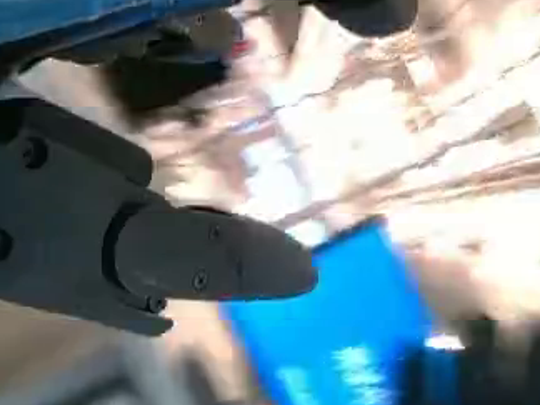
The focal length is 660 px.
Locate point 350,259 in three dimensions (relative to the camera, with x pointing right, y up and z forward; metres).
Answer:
(0.154, -0.106, 1.248)

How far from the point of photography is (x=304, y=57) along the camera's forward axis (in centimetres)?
486.4

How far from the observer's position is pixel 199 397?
4.014 ft

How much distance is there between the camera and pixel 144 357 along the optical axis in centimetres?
113.0

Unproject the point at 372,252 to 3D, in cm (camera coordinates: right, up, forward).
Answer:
(19.5, -9.4, 125.1)

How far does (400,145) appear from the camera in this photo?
198.49 inches

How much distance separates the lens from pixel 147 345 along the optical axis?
112.8cm

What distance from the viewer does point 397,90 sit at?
4.997 meters

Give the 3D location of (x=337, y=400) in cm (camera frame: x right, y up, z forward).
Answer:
(13.1, -38.2, 128.5)

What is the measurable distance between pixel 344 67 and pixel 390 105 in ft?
1.532

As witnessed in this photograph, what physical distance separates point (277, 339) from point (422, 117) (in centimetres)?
404.8

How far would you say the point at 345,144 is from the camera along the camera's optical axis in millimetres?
4988

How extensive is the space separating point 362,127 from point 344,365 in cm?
385.0

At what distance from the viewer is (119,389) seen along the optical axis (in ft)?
4.050

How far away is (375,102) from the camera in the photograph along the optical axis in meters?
4.962

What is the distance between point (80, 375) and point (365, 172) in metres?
3.971
